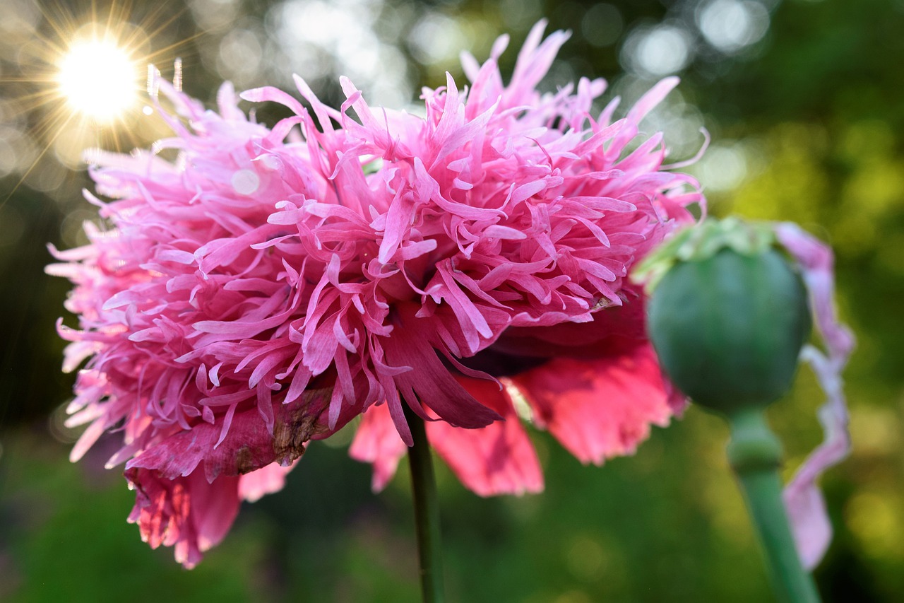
> Now determine: the red petal at (599, 402) or the surface at (389, 387), which is farther from the camera?
the red petal at (599, 402)
> Now determine: the green flower stem at (768, 505) or the dark pink petal at (183, 512), which is farther from the camera?
the dark pink petal
> Using depth, how far is the green flower stem at (768, 505) from the ruffled pink petal at (830, 383)?
approx. 2.6 centimeters
> Range to the pink poppy flower at (369, 290)?
approx. 18.7 centimeters
> The red petal at (599, 402) to the pink poppy flower at (369, 290), how far?
approx. 6.7 centimeters
